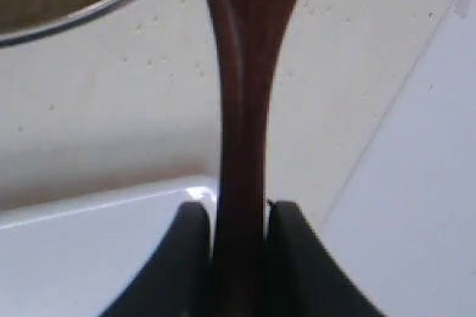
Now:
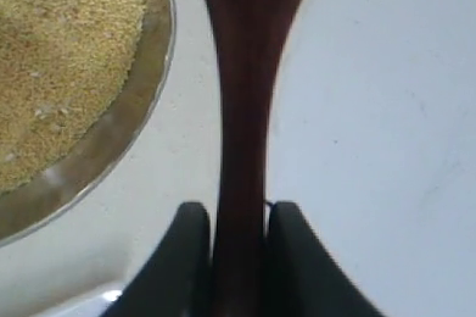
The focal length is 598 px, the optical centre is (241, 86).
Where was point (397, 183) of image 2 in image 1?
out of view
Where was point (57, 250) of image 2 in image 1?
[127, 115]
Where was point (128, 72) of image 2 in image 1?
out of view
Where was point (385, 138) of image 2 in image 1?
out of view
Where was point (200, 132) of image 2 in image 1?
out of view
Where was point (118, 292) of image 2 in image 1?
[210, 189]
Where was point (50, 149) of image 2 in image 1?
out of view
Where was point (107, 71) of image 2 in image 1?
out of view
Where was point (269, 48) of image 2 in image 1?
moved
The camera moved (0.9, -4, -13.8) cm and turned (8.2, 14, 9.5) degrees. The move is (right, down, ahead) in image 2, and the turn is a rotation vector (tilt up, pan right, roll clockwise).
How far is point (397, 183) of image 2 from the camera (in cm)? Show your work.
In image 1: out of view, so can't triangulate
Depth ~ 45.3 cm
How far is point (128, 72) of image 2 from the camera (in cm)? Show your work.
In image 1: out of view, so can't triangulate
Depth ~ 27.4 cm
